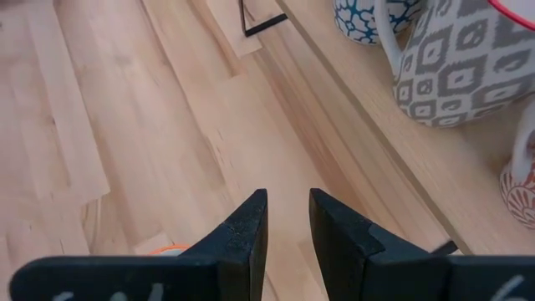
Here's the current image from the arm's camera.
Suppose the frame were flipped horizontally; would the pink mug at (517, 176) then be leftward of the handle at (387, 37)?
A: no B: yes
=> B: yes
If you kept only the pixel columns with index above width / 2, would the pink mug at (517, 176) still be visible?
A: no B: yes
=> B: yes
